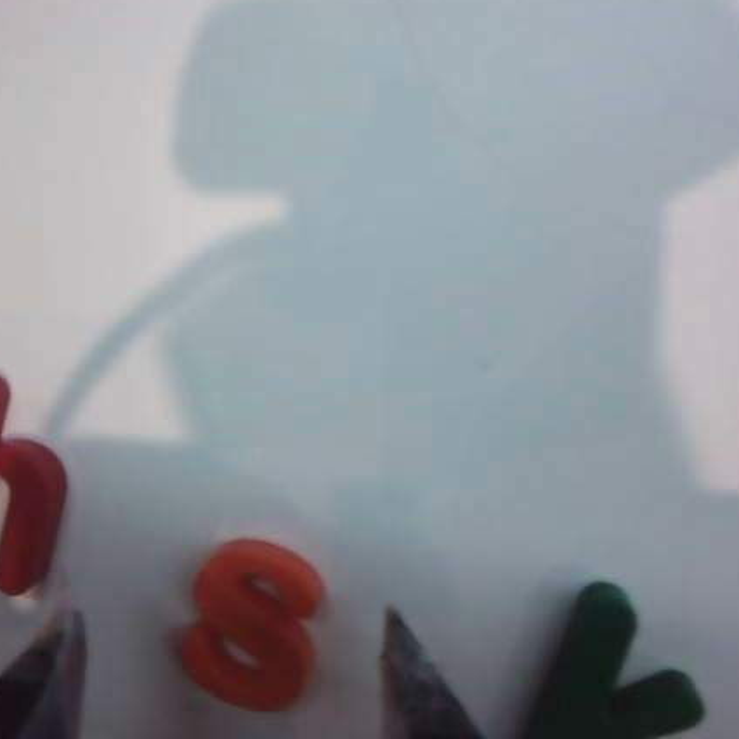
lateral correction for the green letter at x=613, y=677	right
tool-frame up/down offset to the green letter at x=613, y=677	down: 1.5 cm
